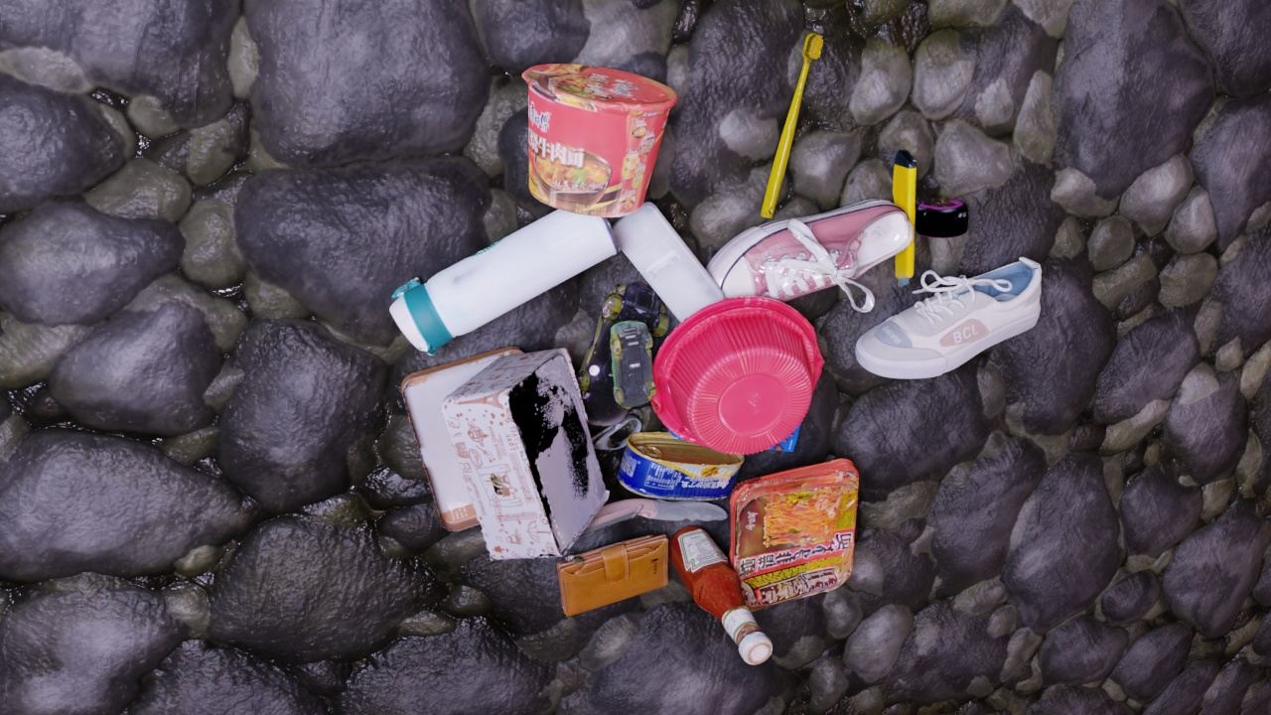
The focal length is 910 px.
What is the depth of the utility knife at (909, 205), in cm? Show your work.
Opposite edges: (904, 150), (902, 285)
Physical size across the line of sight: about 15.1 cm
Apparent size = sqrt((904 - 902)^2 + (285 - 150)^2) = 135 px
Depth = focal length * physical size / apparent size = 910 * 15.1 / 135 = 101.8 cm
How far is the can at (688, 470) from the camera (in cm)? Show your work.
Opposite edges: (623, 452), (733, 487)
Physical size across the line of sight: about 13.0 cm
Apparent size = sqrt((733 - 623)^2 + (487 - 452)^2) = 115 px
Depth = focal length * physical size / apparent size = 910 * 13.0 / 115 = 102.9 cm
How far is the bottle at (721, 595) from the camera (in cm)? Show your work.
Opposite edges: (679, 529), (763, 663)
Physical size across the line of sight: about 17.8 cm
Apparent size = sqrt((763 - 679)^2 + (663 - 529)^2) = 158 px
Depth = focal length * physical size / apparent size = 910 * 17.8 / 158 = 102.5 cm
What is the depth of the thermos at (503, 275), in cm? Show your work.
Opposite edges: (400, 331), (606, 220)
Physical size across the line of sight: about 22.8 cm
Apparent size = sqrt((606 - 400)^2 + (331 - 220)^2) = 234 px
Depth = focal length * physical size / apparent size = 910 * 22.8 / 234 = 88.7 cm
